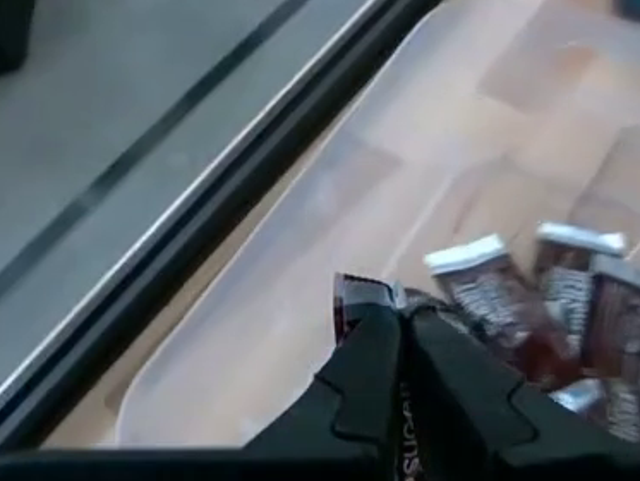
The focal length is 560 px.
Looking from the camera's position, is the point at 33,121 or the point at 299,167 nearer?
the point at 299,167

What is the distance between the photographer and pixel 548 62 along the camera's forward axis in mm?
272

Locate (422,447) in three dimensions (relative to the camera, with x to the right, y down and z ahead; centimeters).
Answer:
(1.7, 3.3, 8.9)

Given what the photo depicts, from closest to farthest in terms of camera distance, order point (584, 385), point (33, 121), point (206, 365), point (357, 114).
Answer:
point (584, 385) → point (206, 365) → point (357, 114) → point (33, 121)

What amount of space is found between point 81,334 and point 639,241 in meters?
0.242

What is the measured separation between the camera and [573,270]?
7.91 inches

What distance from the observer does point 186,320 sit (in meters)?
0.259

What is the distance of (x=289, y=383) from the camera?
230 millimetres

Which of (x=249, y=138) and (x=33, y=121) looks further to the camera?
(x=33, y=121)

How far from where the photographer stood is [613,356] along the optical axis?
0.590 feet

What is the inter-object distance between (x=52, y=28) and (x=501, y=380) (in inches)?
90.22

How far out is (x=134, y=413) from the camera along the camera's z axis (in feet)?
0.801

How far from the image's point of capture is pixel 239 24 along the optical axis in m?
1.729

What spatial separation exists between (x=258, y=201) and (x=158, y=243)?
51mm

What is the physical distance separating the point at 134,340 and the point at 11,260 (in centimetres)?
145.2

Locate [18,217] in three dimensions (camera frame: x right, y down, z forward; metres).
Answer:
(-0.837, -0.065, 1.588)

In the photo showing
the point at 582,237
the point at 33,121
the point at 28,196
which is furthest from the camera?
the point at 33,121

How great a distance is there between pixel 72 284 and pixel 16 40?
3.378ft

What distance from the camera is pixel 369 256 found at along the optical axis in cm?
24.8

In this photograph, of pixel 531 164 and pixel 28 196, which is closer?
pixel 531 164

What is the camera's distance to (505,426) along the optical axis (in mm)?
61

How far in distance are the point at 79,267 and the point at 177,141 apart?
16.48 inches

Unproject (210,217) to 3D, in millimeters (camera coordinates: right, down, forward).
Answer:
(-51, -11, 263)
